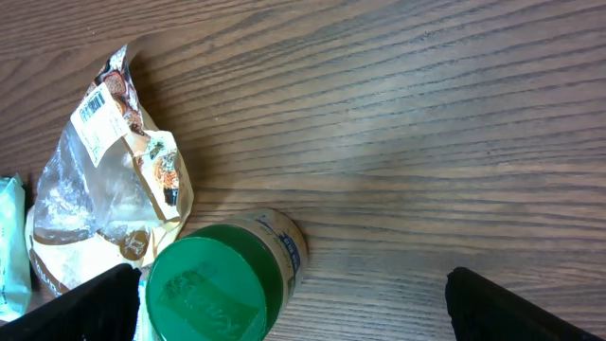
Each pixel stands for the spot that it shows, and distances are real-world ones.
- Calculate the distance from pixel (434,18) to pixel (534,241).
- 14.9 cm
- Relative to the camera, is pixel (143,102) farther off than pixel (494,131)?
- yes
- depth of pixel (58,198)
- 23.6 cm
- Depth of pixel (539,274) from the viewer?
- 18.3 cm
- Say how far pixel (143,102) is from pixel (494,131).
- 25.5 cm
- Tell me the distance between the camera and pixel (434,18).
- 19.2 cm
